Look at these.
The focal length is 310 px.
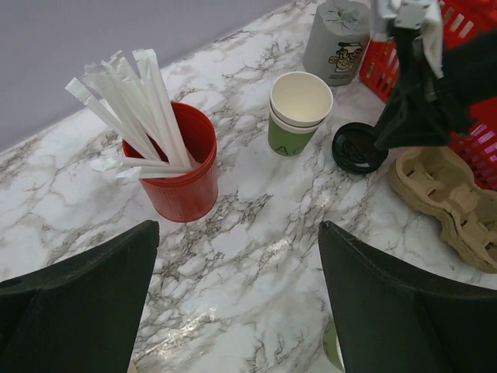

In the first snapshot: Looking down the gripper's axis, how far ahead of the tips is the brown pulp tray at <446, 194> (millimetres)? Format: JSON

{"result_mm": 202}

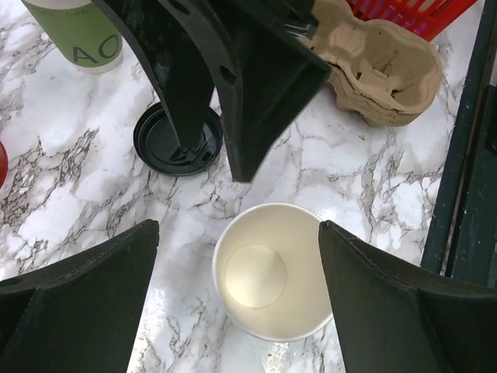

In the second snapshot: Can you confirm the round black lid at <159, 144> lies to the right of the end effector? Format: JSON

{"result": false}

